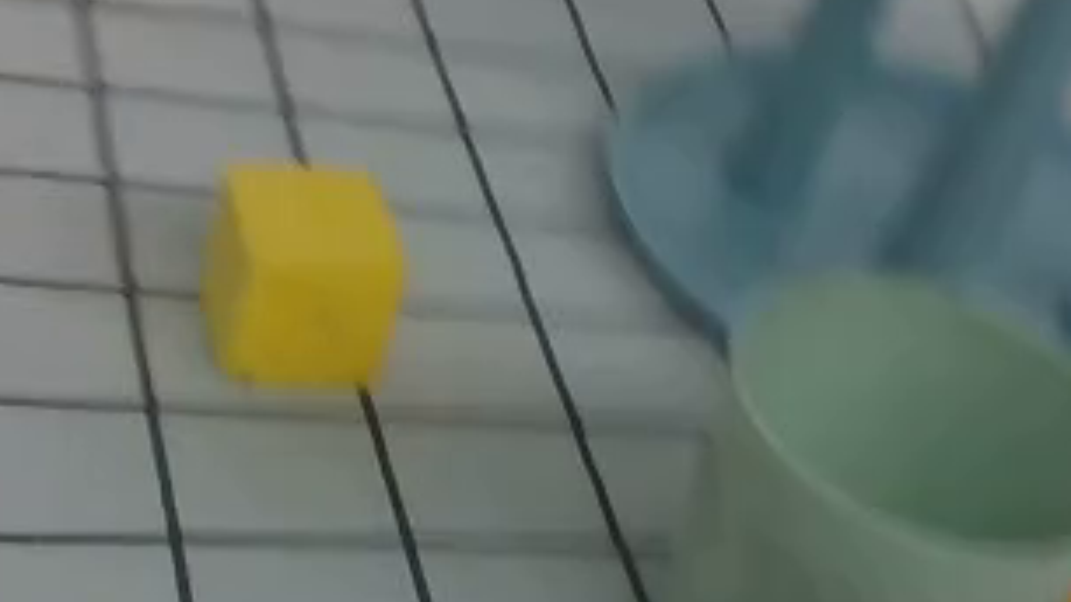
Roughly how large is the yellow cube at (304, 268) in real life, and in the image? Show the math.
Real size ≈ 4.9 cm
Edges: (304, 169), (304, 383)
Apparent size = 383 - 169 = 214 px
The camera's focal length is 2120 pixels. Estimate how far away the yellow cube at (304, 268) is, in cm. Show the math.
Depth = focal length × real size / apparent size = 2120 × 4.9 / 214 = 48.5 cm
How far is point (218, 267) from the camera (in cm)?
49.4
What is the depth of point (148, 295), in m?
0.51
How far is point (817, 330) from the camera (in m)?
0.42
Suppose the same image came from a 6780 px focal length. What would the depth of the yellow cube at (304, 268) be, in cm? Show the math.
Depth = focal length × real size / apparent size = 6780 × 4.9 / 214 = 155.2 cm
